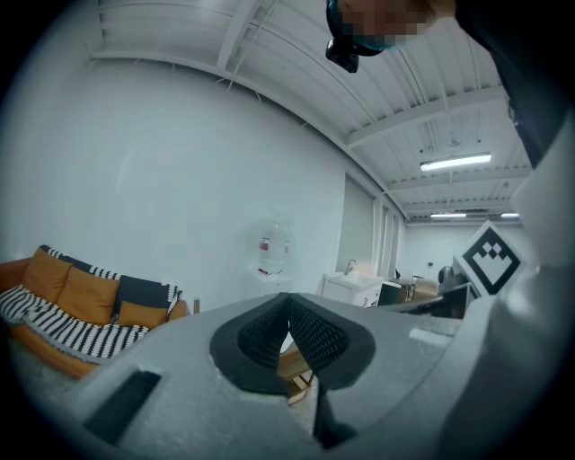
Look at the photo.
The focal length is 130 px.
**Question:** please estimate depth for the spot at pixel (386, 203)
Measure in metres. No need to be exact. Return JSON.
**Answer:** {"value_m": 3.4}

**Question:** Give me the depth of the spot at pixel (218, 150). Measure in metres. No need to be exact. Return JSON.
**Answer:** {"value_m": 1.1}

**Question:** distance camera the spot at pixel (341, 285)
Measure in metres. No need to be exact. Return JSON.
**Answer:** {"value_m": 1.6}

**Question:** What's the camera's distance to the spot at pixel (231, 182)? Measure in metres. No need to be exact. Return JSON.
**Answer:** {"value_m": 1.1}

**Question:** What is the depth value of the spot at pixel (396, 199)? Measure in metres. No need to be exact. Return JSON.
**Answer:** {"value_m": 3.5}

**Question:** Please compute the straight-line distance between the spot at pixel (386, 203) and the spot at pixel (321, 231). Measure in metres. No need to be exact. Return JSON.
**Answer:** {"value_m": 3.0}

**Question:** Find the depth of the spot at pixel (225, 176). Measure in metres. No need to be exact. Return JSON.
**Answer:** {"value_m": 1.1}

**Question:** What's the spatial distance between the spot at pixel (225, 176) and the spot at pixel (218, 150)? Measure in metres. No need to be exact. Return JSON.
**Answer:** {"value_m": 0.3}

